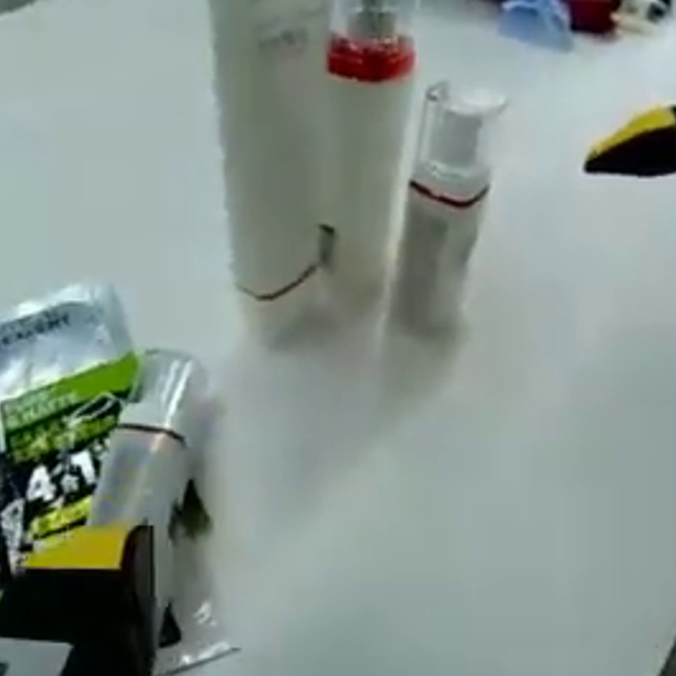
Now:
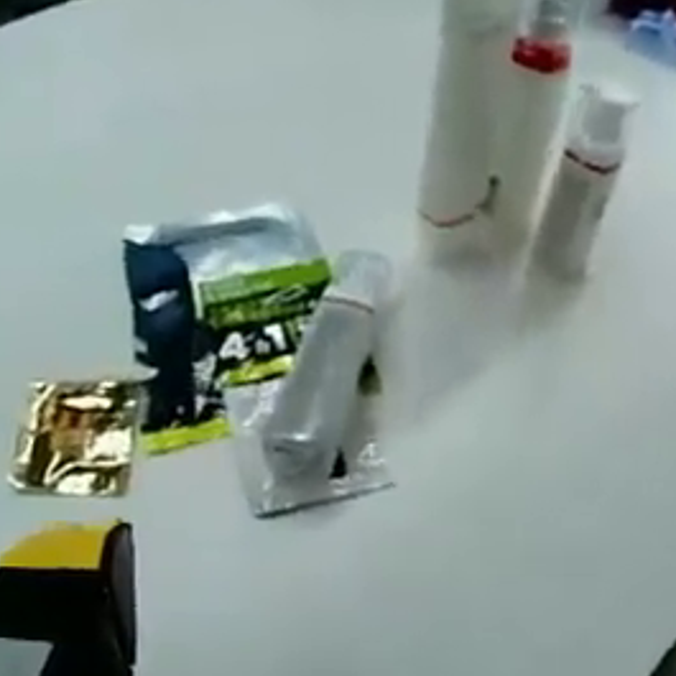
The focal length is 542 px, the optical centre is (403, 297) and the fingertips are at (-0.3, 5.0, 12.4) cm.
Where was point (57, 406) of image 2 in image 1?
out of view
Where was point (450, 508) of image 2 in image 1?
[311, 668]
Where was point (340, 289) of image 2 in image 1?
[137, 410]
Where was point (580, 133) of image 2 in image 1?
[428, 157]
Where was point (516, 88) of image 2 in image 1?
[339, 108]
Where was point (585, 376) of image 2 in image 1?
[467, 463]
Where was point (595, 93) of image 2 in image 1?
[444, 102]
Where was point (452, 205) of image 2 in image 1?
[275, 272]
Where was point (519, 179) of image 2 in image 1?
[359, 222]
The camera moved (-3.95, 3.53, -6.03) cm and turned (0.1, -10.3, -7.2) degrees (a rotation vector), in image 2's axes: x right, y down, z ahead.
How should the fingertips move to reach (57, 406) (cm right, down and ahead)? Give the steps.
Match in image 1: out of view, so can't triangulate
Depth ≈ 22.4 cm
Right of the camera ≈ -17.2 cm
Down from the camera ≈ 5.4 cm
Offset = (right, down, depth) − fingertips = (-17.2, 5.4, 22.4) − (-0.3, 5.0, 12.4) = (-16.9, 0.4, 10.0) cm
If I closed now, would that point be between the fingertips? no
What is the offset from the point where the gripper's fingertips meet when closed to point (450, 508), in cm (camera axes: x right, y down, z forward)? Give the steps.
Match in image 1: (311, 668)
Lens distortion: too large to triangulate
Depth ≈ 21.6 cm
Right of the camera ≈ 2.0 cm
Down from the camera ≈ 8.9 cm
Offset = (right, down, depth) − fingertips = (2.0, 8.9, 21.6) − (-0.3, 5.0, 12.4) = (2.3, 3.9, 9.2) cm
If I closed now, would that point be between the fingertips? no
